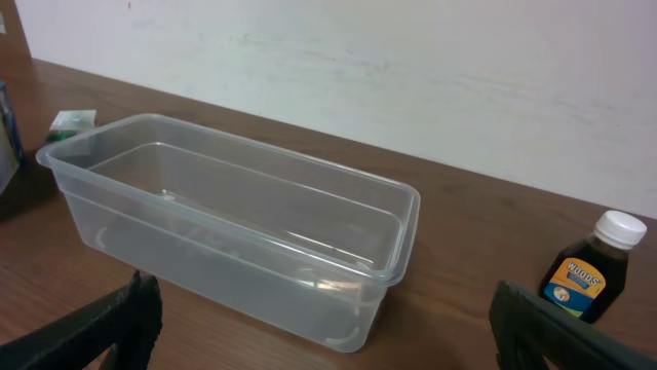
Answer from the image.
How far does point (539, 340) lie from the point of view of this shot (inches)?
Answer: Close to 2.9 inches.
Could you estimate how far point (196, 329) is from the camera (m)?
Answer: Maybe 0.262 meters.
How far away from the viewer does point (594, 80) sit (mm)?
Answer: Its depth is about 464 millimeters.
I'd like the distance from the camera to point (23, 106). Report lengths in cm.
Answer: 58.0 centimeters.
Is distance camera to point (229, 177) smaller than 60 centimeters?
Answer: Yes
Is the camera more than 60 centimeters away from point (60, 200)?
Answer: No
